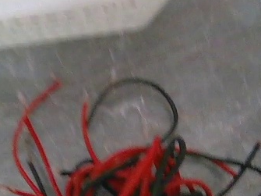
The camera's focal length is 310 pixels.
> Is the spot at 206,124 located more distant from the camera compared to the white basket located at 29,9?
yep
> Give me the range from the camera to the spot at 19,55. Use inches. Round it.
approximately 10 inches
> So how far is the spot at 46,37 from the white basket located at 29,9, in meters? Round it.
approximately 0.10 meters
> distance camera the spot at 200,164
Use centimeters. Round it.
approximately 22 centimeters
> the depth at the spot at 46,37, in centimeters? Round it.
approximately 24 centimeters
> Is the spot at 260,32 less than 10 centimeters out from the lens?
nope
